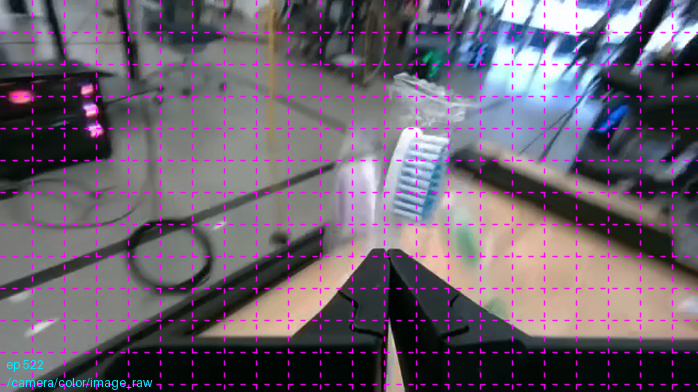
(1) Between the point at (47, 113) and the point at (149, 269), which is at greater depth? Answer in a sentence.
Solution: As for the point at (47, 113) and the point at (149, 269), the farther away is the point at (47, 113).
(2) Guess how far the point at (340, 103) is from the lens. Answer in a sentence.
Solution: The camera sees the point at (340, 103) at a depth of 3.47 metres.
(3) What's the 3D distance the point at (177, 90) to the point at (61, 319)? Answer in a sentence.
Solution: The distance of the point at (177, 90) from the point at (61, 319) is about 2.45 metres.
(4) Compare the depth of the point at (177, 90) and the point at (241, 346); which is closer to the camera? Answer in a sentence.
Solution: The nearer to the camera, of the point at (177, 90) and the point at (241, 346), is the point at (241, 346).
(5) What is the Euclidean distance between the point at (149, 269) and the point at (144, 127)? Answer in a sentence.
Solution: The straight-line distance between the point at (149, 269) and the point at (144, 127) is 1.44 metres.
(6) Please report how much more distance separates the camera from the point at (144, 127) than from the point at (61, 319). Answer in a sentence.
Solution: The front-to-back separation from the point at (61, 319) back to the point at (144, 127) is 1.27 metres.
